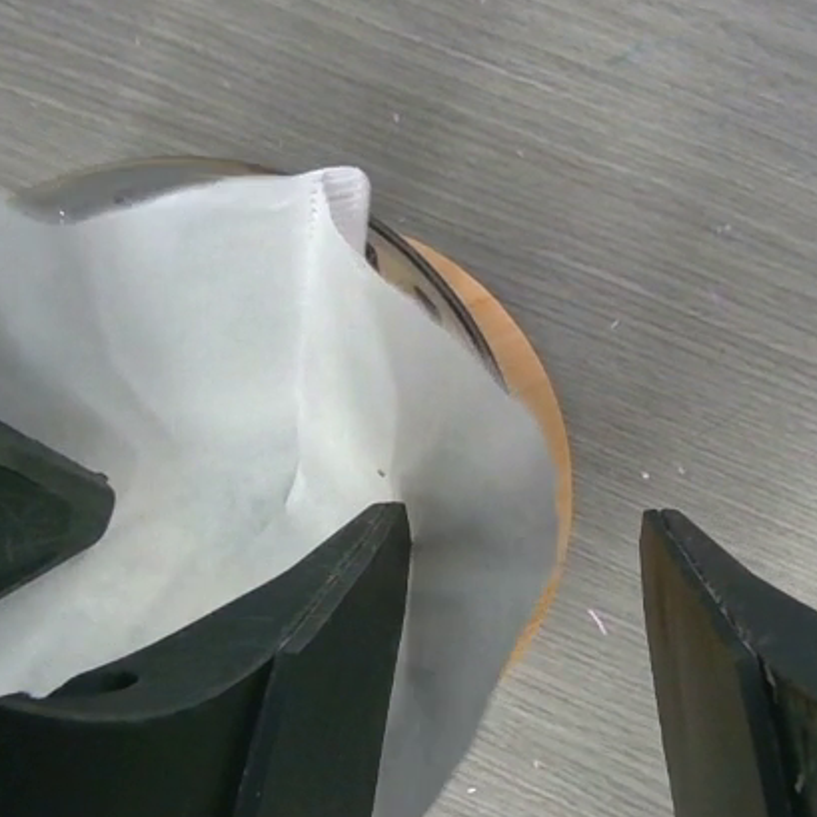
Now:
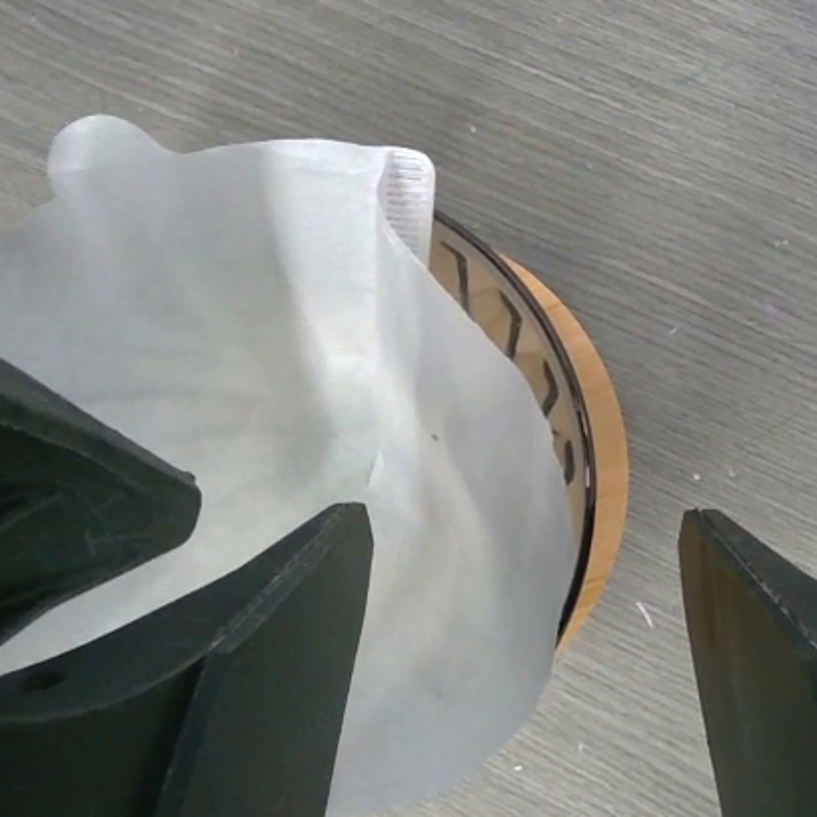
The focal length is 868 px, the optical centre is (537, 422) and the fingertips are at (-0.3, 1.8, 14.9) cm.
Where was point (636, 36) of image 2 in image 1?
[564, 16]
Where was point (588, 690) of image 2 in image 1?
[541, 704]
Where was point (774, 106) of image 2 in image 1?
[710, 86]
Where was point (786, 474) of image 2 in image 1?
[737, 469]
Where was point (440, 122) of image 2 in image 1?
[361, 112]
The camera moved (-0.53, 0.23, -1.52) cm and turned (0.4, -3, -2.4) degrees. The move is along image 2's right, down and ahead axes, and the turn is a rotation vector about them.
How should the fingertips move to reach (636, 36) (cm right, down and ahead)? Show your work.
Same point in image 1: (564, 16)
Lens distortion: small, but the shift is too small to rely on once the turn is undone
Depth: about 30.6 cm
Right of the camera = (x - centre x) * depth / focal length = (636 - 537) * 30.6 / 868 = 3.5 cm
Down from the camera = (y - centre y) * depth / focal length = (36 - 422) * 30.6 / 868 = -13.6 cm
Offset = (right, down, depth) - fingertips = (3.5, -13.6, 30.6) - (-0.3, 1.8, 14.9) = (3.8, -15.4, 15.7) cm
Would closing now pinch that exact spot? no
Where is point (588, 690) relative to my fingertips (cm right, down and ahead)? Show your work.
Same point in image 1: (541, 704)
Lens distortion: small
Corrected for the turn = (541, 704) rotated by (-0.4, 3, 2.4) degrees = (575, 712)
Disparity in y = 712 - 690 = 22 px
Pixels from centre = 712 - 422 = 290 px
Depth = (focal length * move down - pixels from centre * move ahead) / disparity = (868 * 0.23 - 290 * (-1.52)) / 22 = (199.64 - (-440.8)) / 22 = 640.44 / 22 = 29.1 cm
Right of the camera = (x - centre x) * depth / focal length = (588 - 537) * 29.1 / 868 = 1.7 cm
Down from the camera = (y - centre y) * depth / focal length = (690 - 422) * 29.1 / 868 = 9.0 cm
Offset = (right, down, depth) - fingertips = (1.7, 9.0, 29.1) - (-0.3, 1.8, 14.9) = (2.0, 7.2, 14.2) cm
Would closing now pinch that exact spot? no
